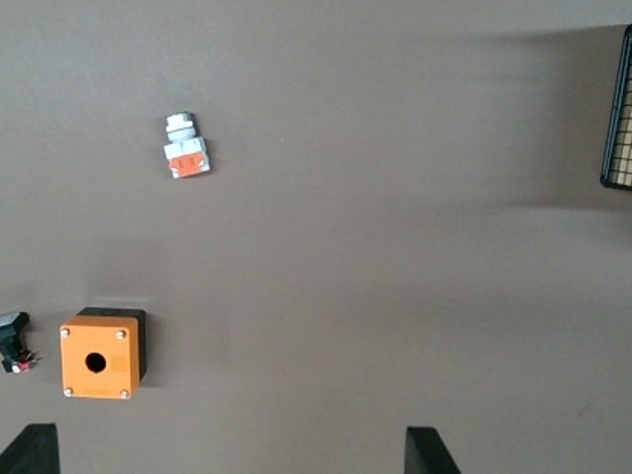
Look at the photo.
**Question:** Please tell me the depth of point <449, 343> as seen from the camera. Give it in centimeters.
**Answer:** 64.5

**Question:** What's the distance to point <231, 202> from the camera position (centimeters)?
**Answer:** 61.4

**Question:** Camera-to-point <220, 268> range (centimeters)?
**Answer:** 62.6

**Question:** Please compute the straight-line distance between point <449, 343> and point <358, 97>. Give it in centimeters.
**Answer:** 27.8

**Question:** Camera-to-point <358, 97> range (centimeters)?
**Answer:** 59.8

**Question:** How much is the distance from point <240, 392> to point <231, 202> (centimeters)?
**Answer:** 21.4

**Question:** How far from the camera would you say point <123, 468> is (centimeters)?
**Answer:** 66.5

